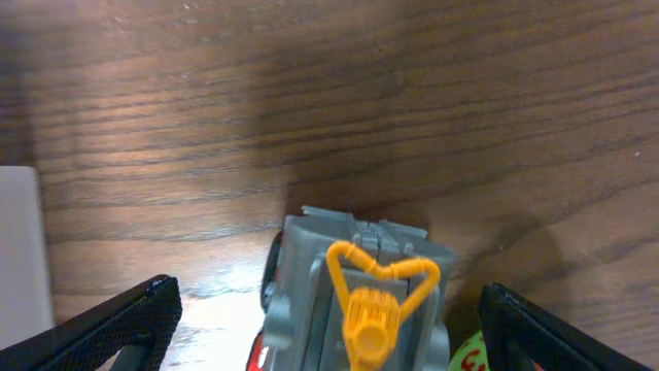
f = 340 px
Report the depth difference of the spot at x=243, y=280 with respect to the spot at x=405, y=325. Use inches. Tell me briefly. By about 2.7 inches.
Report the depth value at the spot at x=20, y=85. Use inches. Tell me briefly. Maybe 5.8 inches.
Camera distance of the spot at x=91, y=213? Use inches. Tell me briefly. It's roughly 5.9 inches from the lens.
